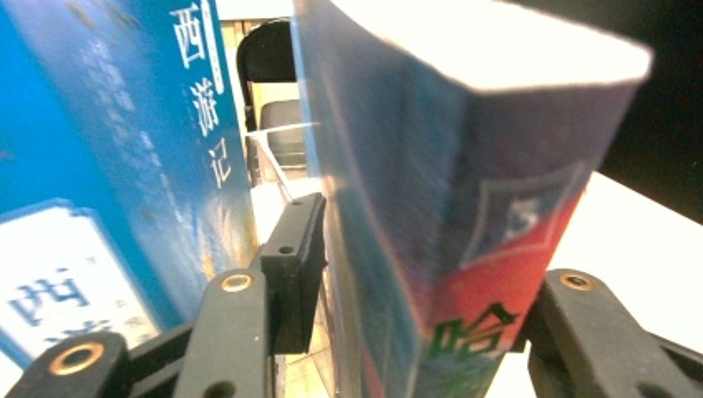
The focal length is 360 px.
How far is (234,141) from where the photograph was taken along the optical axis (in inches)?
8.61

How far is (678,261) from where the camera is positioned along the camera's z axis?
36.1 cm

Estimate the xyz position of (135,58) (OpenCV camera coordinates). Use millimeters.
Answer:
(-66, -43, 110)

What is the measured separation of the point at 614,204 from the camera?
0.438 m

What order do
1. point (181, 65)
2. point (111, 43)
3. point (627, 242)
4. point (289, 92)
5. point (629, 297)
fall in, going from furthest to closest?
point (289, 92), point (627, 242), point (629, 297), point (181, 65), point (111, 43)

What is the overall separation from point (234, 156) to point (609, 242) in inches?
15.30

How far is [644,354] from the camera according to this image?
2.08 inches

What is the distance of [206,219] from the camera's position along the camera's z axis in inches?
6.06

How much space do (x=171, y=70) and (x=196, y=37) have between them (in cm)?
3.4

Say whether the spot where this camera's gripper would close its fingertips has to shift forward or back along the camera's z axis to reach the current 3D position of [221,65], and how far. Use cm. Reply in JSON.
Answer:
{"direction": "forward", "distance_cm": 8.6}

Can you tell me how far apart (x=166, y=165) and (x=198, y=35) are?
90 millimetres

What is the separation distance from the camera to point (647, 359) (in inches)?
2.05

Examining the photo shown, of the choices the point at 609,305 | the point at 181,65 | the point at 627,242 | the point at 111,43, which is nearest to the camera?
the point at 609,305

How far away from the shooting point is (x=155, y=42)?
0.435ft

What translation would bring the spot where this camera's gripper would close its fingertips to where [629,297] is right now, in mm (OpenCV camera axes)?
(240, 81, 207)

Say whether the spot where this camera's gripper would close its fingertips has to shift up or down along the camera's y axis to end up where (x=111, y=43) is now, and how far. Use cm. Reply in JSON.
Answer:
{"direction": "up", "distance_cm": 4.8}

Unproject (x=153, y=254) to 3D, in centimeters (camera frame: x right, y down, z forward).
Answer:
(-4.6, 1.3, 8.4)

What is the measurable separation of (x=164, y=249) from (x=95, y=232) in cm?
2.6

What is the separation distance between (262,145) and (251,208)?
2.09 inches

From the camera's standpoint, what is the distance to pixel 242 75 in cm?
92.6

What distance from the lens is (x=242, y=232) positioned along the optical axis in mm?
229

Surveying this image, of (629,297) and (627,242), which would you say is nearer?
(629,297)

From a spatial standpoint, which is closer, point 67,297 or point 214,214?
point 67,297

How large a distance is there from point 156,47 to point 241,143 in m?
0.099

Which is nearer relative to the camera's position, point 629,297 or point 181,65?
point 181,65

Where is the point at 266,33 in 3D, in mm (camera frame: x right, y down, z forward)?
(-204, -394, 854)

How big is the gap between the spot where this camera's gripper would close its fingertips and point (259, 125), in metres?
1.118
